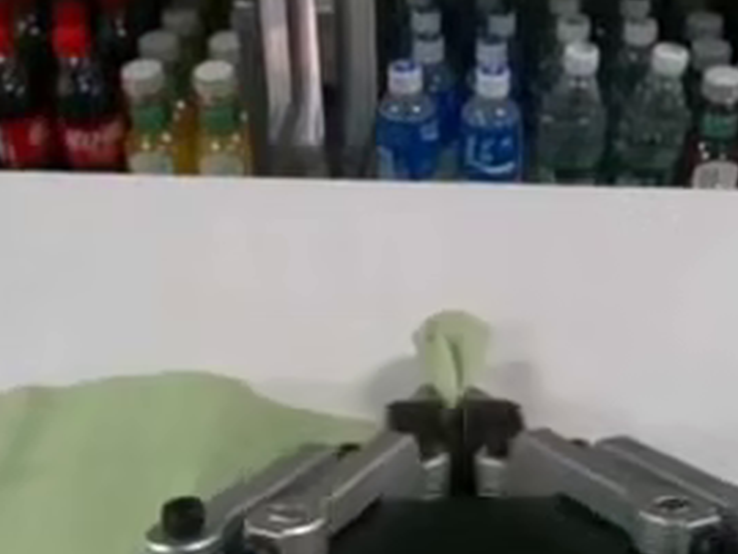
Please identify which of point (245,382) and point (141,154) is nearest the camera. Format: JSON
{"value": "point (245,382)"}
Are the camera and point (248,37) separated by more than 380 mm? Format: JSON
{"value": true}
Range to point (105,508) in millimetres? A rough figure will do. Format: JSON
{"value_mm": 236}
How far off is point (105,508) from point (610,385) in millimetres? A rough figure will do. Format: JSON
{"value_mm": 130}
